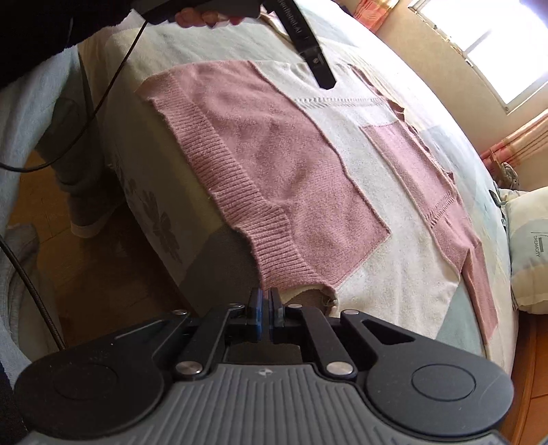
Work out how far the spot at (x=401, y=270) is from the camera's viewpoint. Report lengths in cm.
25.9 centimeters
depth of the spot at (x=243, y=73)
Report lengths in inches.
11.2 inches
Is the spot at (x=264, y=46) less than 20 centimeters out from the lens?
no
